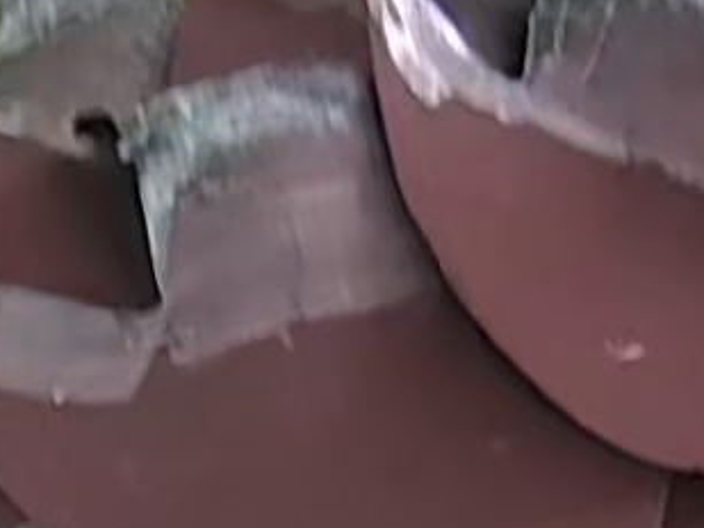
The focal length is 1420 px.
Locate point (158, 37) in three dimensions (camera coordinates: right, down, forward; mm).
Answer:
(-65, -76, 479)

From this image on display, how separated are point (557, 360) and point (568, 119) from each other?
0.328 feet

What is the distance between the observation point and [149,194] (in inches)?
15.27

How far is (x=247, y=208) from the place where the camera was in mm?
393

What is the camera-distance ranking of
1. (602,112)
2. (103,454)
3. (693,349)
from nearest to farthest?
(103,454), (693,349), (602,112)

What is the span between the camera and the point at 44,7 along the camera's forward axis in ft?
1.608

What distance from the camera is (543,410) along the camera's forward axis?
15.12 inches

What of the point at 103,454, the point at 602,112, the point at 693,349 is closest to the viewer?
the point at 103,454

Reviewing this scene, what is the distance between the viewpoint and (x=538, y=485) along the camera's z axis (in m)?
0.374

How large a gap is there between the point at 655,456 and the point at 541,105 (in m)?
0.131

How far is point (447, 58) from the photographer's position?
1.471 ft

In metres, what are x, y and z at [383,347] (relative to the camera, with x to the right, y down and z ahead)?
(0.009, 0.023, 0.392)

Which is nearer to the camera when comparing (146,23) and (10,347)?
(10,347)

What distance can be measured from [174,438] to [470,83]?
0.153 metres

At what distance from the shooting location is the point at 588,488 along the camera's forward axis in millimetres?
374

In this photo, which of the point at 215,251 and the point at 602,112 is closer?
the point at 215,251

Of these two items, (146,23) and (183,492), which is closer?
(183,492)

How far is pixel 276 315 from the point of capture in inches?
15.31

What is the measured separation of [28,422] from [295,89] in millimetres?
122

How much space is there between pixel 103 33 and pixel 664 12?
0.187m

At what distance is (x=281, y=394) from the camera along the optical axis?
1.248 feet

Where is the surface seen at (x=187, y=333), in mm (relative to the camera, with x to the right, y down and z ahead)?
(-44, 19, 382)

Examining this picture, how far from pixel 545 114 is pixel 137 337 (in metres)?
0.156
